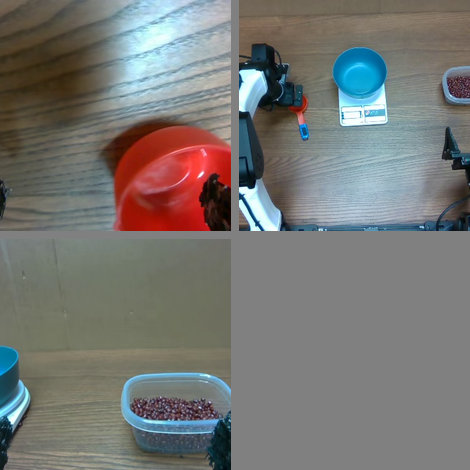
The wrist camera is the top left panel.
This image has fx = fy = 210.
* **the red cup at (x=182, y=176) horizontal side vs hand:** Right.
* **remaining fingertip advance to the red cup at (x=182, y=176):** 2 centimeters.
